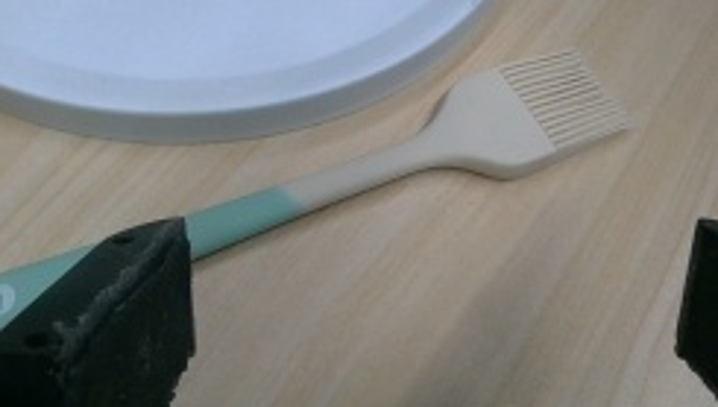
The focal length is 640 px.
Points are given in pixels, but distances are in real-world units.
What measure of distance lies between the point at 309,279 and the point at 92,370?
0.278ft

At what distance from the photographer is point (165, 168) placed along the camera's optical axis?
0.161 m

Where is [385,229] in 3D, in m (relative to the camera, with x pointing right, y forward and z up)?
(0.007, 0.157, -0.007)

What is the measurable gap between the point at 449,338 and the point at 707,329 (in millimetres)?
65

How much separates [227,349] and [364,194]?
0.051 m

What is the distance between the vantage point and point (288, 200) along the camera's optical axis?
152 mm

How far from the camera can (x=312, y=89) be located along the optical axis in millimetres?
164

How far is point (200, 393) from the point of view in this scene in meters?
0.135

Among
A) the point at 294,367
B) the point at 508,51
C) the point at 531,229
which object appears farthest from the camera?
the point at 508,51

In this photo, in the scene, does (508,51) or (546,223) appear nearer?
(546,223)

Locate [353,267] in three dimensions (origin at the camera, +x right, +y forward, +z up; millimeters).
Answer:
(-1, 152, -15)

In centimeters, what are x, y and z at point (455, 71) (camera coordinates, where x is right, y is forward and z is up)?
(2.8, 18.4, 3.8)

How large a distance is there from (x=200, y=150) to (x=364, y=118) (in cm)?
4.4

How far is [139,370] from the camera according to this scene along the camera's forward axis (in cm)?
7.8

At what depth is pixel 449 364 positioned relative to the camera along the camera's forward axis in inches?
5.57

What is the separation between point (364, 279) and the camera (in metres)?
0.150

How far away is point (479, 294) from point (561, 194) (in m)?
0.038

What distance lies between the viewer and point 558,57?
0.184 m

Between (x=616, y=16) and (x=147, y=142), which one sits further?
(x=616, y=16)

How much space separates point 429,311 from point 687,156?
8.9 cm

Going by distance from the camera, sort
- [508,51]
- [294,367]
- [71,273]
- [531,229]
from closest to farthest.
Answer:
[71,273]
[294,367]
[531,229]
[508,51]

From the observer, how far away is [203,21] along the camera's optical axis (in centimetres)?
17.4

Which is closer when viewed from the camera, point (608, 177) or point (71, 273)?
point (71, 273)
